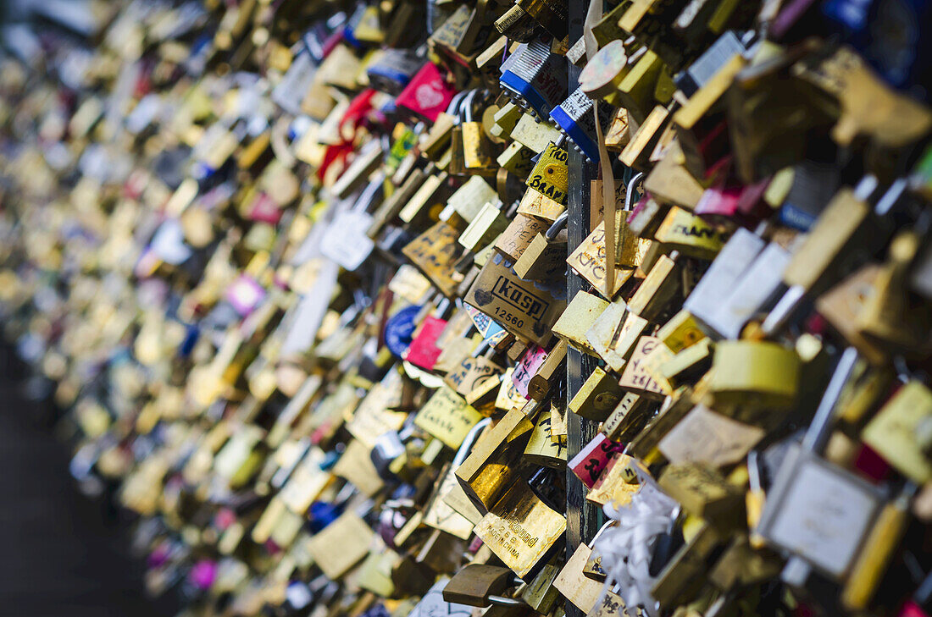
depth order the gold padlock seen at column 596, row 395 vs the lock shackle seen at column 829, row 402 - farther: the gold padlock
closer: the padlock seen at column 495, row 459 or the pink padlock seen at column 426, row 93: the padlock
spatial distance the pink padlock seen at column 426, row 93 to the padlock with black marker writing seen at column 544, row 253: 0.152 m
